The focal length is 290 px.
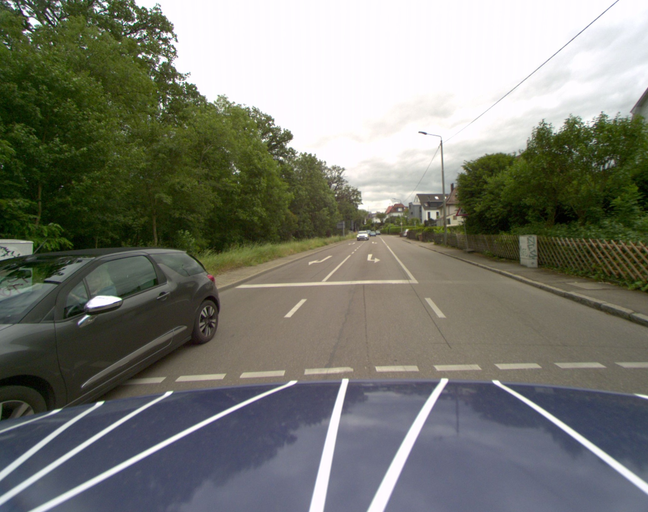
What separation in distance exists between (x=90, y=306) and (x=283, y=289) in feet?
19.9

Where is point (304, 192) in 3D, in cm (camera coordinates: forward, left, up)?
(4090, 253, 904)

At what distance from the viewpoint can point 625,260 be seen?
258 inches

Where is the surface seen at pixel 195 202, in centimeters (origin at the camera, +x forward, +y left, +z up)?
(1678, 704, 300)

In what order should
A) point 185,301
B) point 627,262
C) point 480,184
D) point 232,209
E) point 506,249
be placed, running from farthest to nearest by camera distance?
1. point 232,209
2. point 480,184
3. point 506,249
4. point 627,262
5. point 185,301

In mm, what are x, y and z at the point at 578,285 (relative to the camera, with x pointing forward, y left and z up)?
(7064, -6499, -761)

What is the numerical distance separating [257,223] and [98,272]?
82.3ft

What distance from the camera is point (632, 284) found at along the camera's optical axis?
6.10m

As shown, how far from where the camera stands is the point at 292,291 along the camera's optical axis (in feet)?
28.6

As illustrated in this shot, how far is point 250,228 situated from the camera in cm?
3390

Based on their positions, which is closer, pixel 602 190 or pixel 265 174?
pixel 602 190

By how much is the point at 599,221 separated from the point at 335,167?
238 ft

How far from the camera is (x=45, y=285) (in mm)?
2944

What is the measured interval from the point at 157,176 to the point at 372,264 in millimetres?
11746

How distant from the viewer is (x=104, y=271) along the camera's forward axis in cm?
328

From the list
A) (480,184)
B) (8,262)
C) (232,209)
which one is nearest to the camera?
(8,262)

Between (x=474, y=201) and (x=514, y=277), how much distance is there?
7.04m

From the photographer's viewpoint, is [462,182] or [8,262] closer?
[8,262]

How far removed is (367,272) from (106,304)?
9.06m

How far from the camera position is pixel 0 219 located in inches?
327

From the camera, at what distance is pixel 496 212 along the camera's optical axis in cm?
1247

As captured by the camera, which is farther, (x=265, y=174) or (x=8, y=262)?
(x=265, y=174)

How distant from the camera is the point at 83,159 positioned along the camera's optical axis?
414 inches
